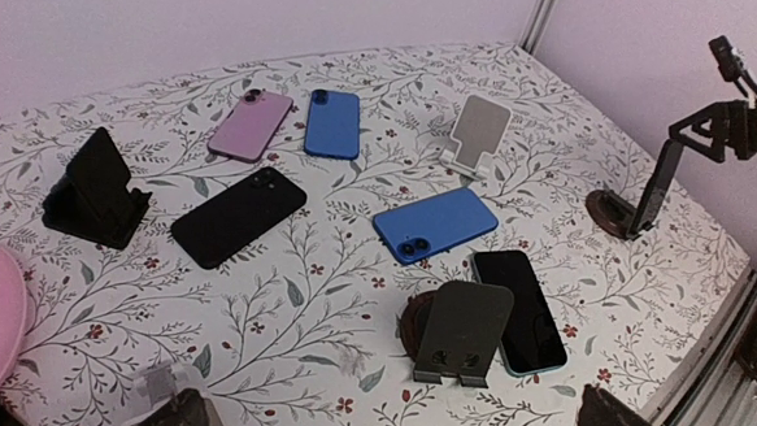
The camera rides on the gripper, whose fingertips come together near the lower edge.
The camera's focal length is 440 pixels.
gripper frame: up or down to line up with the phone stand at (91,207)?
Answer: Shift down.
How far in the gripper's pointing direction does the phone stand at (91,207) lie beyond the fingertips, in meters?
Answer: 0.243 m more.
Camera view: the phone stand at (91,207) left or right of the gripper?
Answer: That's left.
